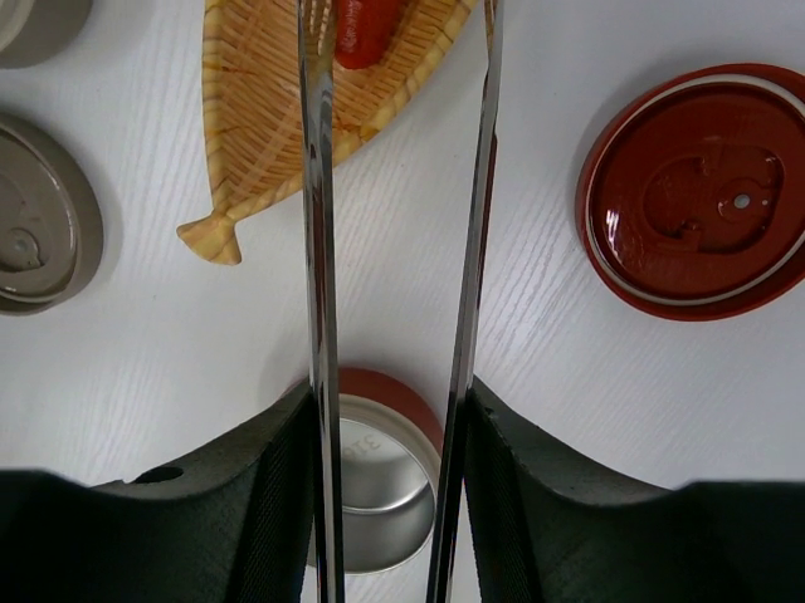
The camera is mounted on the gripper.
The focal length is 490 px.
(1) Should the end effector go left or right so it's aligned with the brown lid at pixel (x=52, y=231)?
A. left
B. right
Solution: A.
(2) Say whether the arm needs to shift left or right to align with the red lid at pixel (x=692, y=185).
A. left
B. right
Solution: B.
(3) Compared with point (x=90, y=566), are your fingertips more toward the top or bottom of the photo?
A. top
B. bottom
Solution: A.
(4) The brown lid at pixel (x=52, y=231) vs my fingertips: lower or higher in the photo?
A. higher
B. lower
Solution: A.
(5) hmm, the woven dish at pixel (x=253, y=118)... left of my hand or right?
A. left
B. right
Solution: A.
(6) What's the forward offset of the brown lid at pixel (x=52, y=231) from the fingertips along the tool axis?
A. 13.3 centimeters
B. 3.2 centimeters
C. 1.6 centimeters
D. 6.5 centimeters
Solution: A.
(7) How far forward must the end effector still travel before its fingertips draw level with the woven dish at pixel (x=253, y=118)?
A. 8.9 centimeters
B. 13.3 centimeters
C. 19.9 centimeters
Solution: B.
